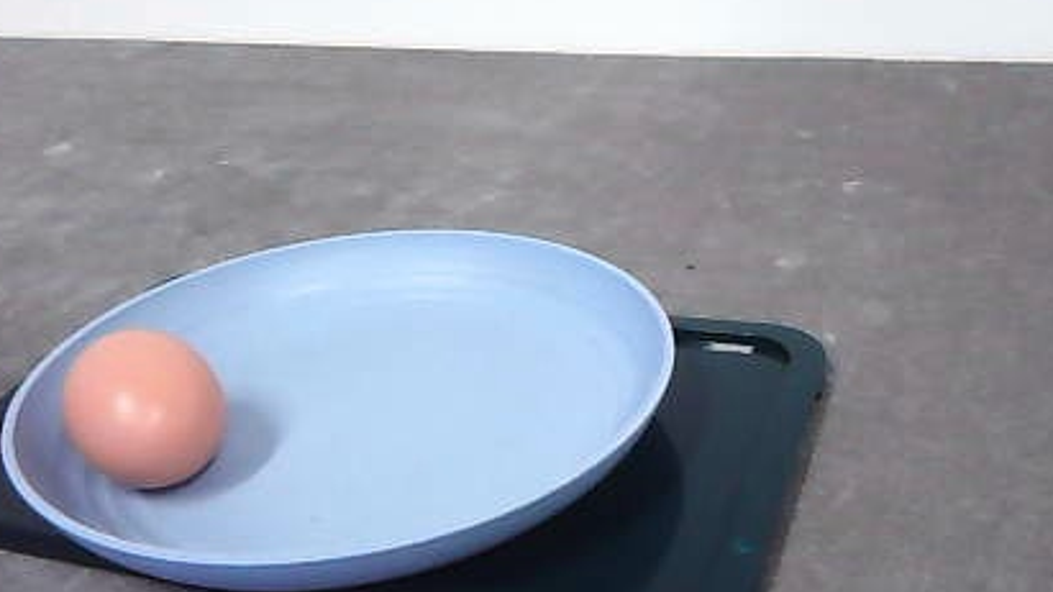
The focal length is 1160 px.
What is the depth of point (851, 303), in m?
0.437
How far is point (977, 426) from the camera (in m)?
0.366
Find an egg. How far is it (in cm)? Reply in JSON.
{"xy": [142, 401], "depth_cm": 32.3}
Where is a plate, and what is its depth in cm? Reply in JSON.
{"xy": [431, 388], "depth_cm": 38.4}
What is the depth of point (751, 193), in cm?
53.0
